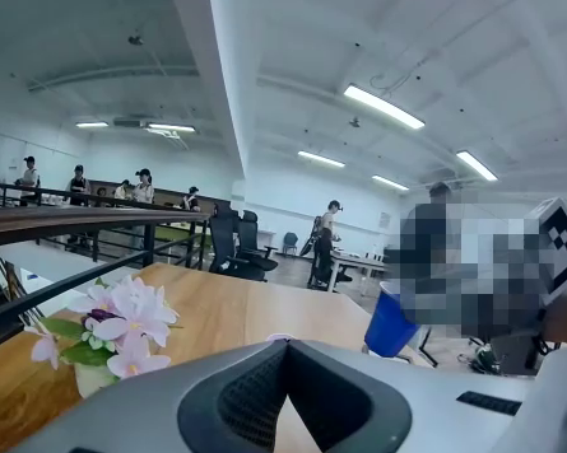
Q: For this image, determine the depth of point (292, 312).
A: Roughly 2.1 ft
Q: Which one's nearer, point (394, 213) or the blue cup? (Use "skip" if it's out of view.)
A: The blue cup
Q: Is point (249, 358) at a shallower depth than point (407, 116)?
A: Yes
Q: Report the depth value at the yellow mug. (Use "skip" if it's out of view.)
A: skip
